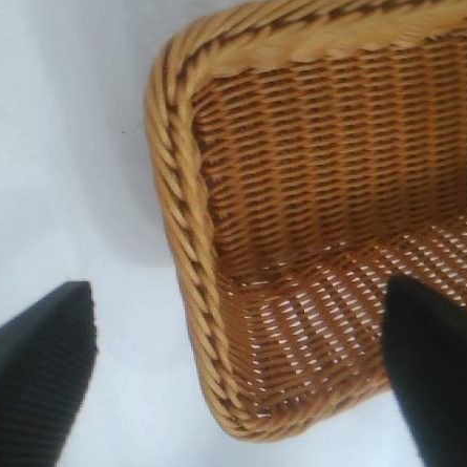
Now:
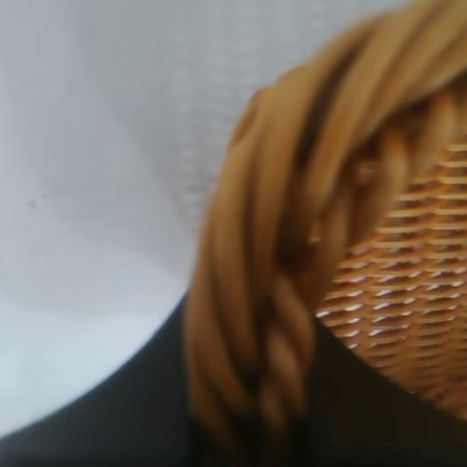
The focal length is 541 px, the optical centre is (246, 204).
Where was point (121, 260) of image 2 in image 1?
hidden
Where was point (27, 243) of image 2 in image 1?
[134, 148]
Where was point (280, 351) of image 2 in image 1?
on the gripper
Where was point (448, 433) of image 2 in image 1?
on the gripper
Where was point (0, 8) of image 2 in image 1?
out of view
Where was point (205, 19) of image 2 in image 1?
hidden
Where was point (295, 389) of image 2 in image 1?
on the gripper
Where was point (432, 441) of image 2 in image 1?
on the gripper
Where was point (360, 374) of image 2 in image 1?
on the gripper
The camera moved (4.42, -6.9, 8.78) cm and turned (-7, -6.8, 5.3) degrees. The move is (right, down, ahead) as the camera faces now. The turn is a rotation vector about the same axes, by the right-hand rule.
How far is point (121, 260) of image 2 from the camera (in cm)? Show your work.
In image 1: hidden, so can't triangulate
Depth by eye: about 19.2 cm
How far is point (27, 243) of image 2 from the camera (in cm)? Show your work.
In image 1: (134, 148)
Lens distortion: small
Corrected for the turn = (134, 148) rotated by (7, 6.8, -5.3) degrees = (190, 89)
Disparity in x = 190 - 27 = 163 px
Pixels from centre = 190 - 246 = -56 px
Depth = (focal length * move right - pixels from centre * move ahead) / disparity = (541 * 4.42 - (-56) * 8.78) / 163 = (2391.22 - (-491.68)) / 163 = 2882.9 / 163 = 17.7 cm
